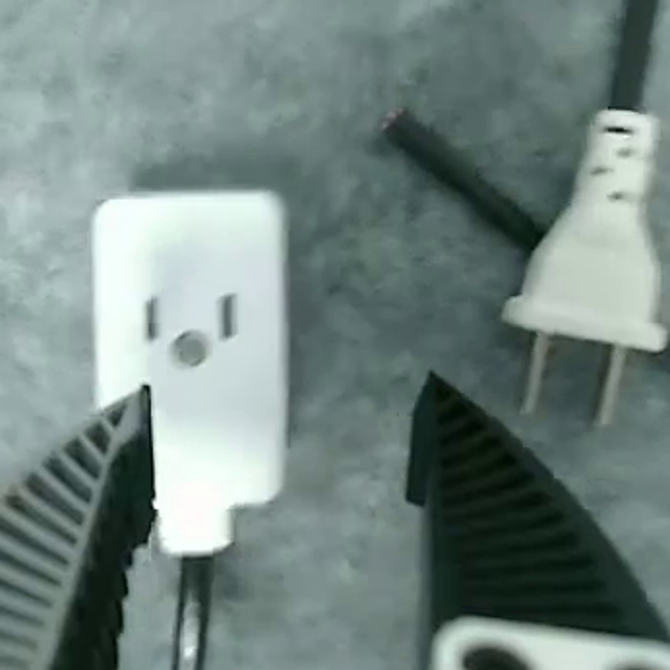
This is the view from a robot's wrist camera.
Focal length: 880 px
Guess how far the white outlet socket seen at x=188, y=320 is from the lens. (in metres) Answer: 0.129 m
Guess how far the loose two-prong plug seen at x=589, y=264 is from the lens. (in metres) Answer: 0.131 m
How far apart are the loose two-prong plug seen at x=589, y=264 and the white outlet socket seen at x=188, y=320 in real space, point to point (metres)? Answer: 0.060 m
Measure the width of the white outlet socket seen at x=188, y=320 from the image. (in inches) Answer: 1.1 in
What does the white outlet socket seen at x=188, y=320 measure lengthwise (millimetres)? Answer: 57 mm
